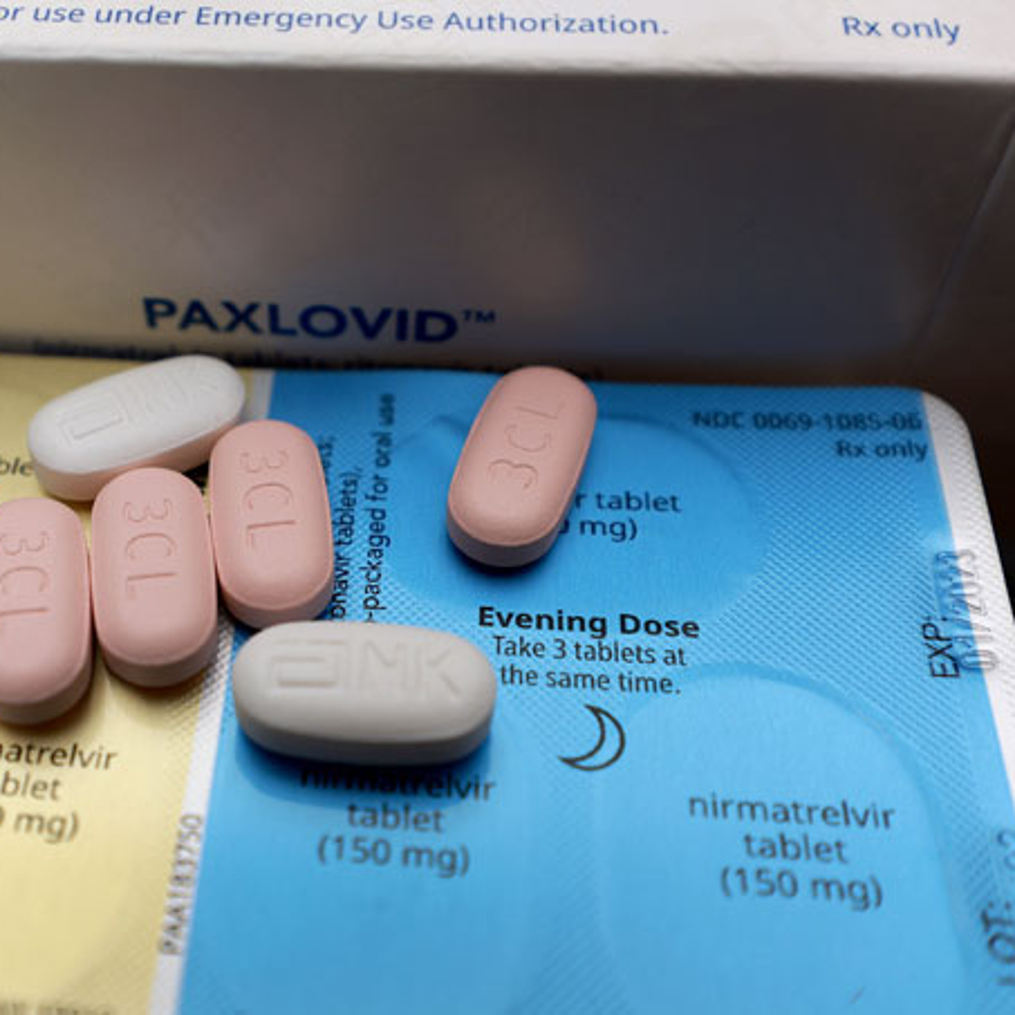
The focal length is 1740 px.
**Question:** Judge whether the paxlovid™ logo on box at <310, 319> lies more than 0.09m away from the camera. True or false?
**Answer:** true

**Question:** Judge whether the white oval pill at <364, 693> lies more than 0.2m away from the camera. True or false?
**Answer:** false

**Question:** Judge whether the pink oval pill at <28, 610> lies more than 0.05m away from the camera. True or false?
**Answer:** true

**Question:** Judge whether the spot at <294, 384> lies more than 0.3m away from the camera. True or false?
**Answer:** false

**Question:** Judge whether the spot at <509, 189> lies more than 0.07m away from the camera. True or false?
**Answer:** true

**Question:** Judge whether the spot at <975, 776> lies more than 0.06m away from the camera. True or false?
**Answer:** true

